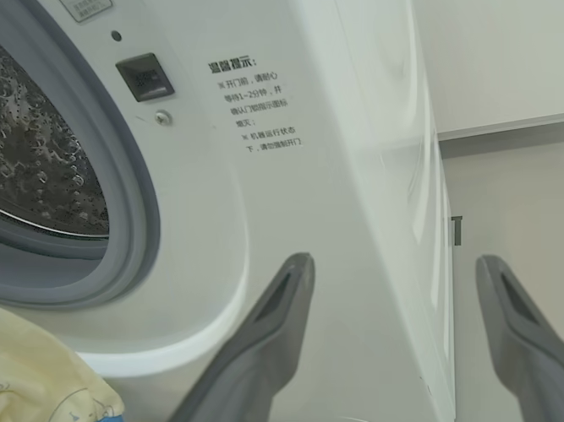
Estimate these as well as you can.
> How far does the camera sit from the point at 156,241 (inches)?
I'd say 11.8 inches.
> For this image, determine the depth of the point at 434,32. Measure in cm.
Roughly 68.7 centimeters.
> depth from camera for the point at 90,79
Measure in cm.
Close to 23.2 centimeters.
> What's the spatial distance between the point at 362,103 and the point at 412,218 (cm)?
About 12.8 centimeters.
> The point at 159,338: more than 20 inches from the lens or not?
no
